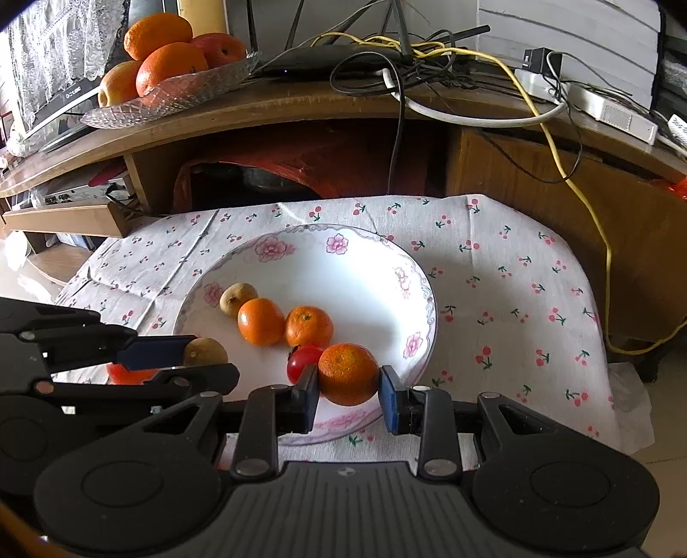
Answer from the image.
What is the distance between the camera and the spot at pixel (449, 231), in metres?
It's roughly 0.279 metres from the lens.
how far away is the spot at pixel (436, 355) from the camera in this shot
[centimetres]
Its depth is about 21.4 centimetres.
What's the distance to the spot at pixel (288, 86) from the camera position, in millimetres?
Approximately 295 millimetres.
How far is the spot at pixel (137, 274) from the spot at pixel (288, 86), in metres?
I'd say 0.269 metres.
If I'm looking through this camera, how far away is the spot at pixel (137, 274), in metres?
Close to 0.305 metres.
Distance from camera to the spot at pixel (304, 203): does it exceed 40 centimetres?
No
